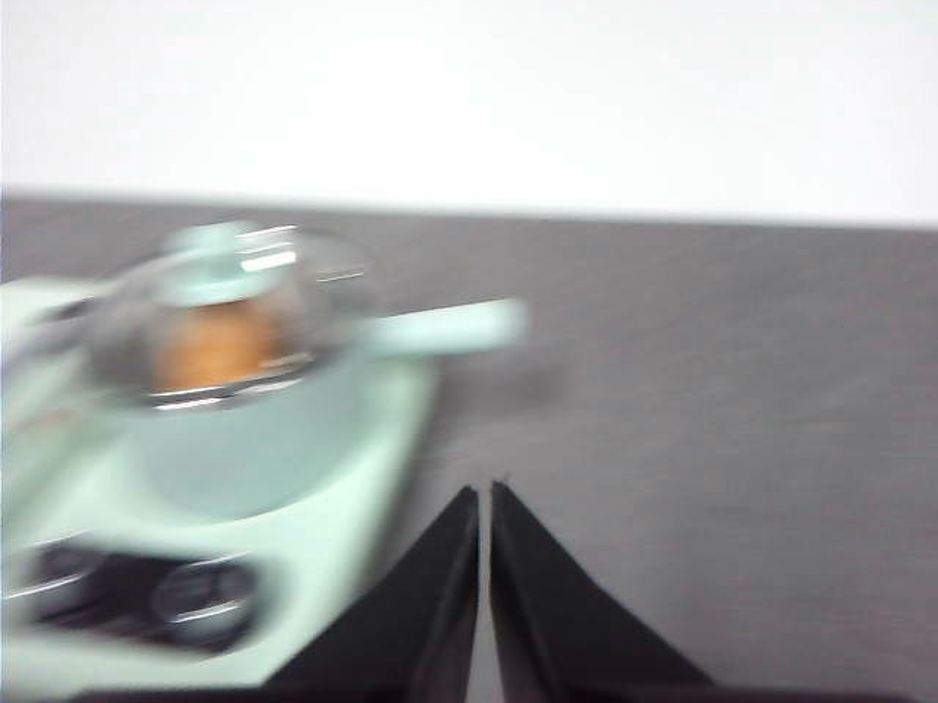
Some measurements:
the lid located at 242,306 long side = 15.1 centimetres.
